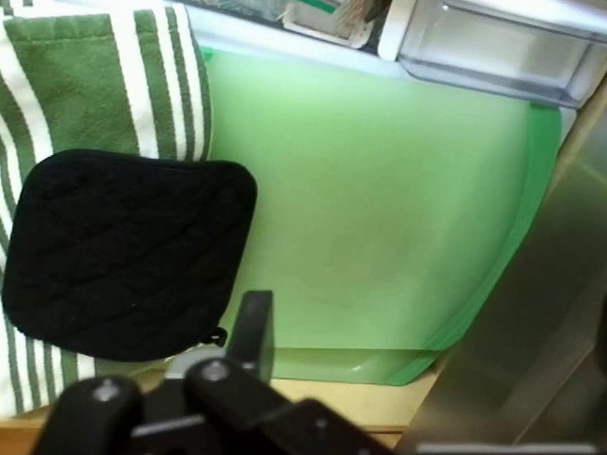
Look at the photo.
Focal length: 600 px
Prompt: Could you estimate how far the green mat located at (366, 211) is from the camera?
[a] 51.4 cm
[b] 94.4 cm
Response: a

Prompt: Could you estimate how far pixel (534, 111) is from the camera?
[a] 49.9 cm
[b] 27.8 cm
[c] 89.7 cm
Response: a

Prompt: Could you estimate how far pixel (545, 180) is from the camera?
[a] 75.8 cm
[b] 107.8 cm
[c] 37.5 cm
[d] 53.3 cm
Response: d

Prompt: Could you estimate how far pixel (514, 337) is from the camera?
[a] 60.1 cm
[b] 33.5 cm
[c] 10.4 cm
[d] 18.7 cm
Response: b

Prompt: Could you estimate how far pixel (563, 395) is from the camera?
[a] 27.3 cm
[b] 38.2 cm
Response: a

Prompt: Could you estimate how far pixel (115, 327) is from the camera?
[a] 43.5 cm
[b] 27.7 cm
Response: a

